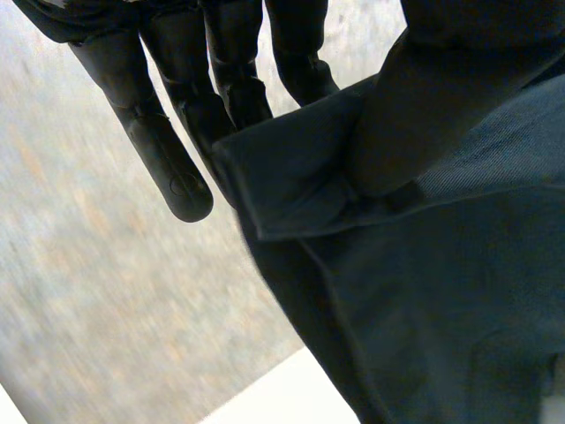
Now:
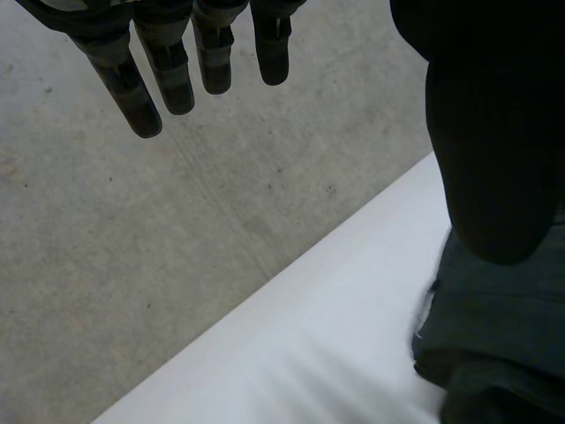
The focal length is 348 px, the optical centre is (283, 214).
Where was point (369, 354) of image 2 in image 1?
out of view
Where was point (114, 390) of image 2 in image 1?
[200, 412]
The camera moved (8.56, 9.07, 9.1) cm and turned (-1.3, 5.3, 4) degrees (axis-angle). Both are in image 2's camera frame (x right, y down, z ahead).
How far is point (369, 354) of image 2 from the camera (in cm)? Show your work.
Same point in image 1: out of view, so can't triangulate
Depth by eye: about 31.5 cm
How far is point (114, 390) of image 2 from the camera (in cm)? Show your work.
Same point in image 1: (200, 412)
Lens distortion: small
With the camera's turn undone = (200, 412) rotated by (1.3, -5.3, -4) degrees = (181, 413)
Shift in x = 181 - 114 = 67 px
Pixels from centre = 181 - 283 = -102 px
Depth = (focal length * move right - pixels from centre * move ahead) / shift = (348 * 8.56 - (-102) * 9.1) / 67 = (2978.88 - (-928.2)) / 67 = 3907.08 / 67 = 58.3 cm
